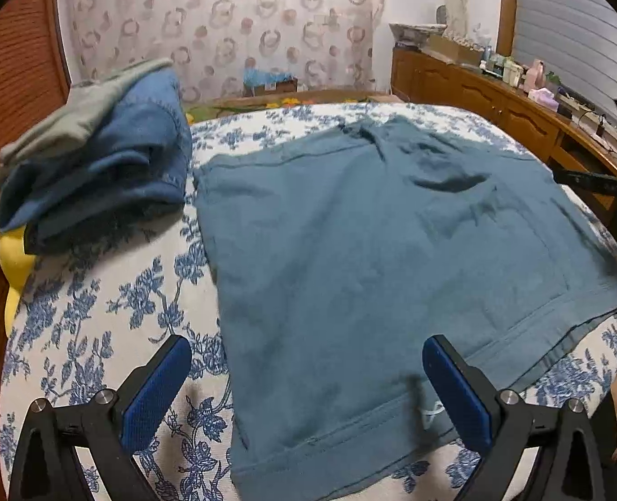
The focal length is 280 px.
can see the bed: YES
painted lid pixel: painted lid not visible
foreground pick, pixel x=84, y=126 vs pixel x=423, y=146: pixel x=84, y=126
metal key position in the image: not in view
